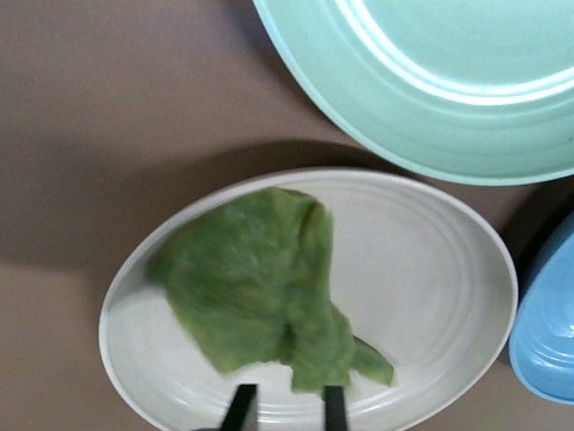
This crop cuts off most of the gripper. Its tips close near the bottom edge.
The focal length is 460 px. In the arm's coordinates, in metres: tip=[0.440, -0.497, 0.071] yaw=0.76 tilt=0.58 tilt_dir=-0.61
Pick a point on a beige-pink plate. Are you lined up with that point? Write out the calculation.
Beige-pink plate: at (433, 271)
Where the gripper would land: (278, 318)
Offset right in the image ≈ 0.076 m
Offset up in the image ≈ 0.005 m
Image right, in the arm's axes = (cos(yaw), sin(yaw)) = (cos(0.76), sin(0.76)) = (0.725, 0.689)
Image up, in the arm's axes = (-sin(yaw), cos(yaw)) = (-0.689, 0.725)
Move = offset right × image right + offset up × image up = 0.076 × (0.725, 0.689) + 0.005 × (-0.689, 0.725) = (0.052, 0.056) m
Goal = tip + move = (0.440, -0.497) + (0.052, 0.056) = (0.492, -0.441) m
Length of the move = √(0.052² + 0.056²) = 0.076 m
Lined up (within 0.02 m)? 0.076 ≥ 0.02, so no
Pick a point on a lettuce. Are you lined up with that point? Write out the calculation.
Lettuce: at (265, 283)
Where the gripper would land: (278, 318)
Offset right in the image ≈ -0.004 m
Offset up in the image ≈ 0.019 m
Image right, in the arm's axes = (cos(yaw), sin(yaw)) = (cos(0.76), sin(0.76)) = (0.725, 0.689)
Image up, in the arm's axes = (-sin(yaw), cos(yaw)) = (-0.689, 0.725)
Move = offset right × image right + offset up × image up = -0.004 × (0.725, 0.689) + 0.019 × (-0.689, 0.725) = (-0.016, 0.011) m
Goal = tip + move = (0.440, -0.497) + (-0.016, 0.011) = (0.424, -0.486) m
Length of the move = √((-0.016)² + 0.011²) = 0.019 m
Lined up (within 0.02 m)? 0.019 < 0.02, so yes
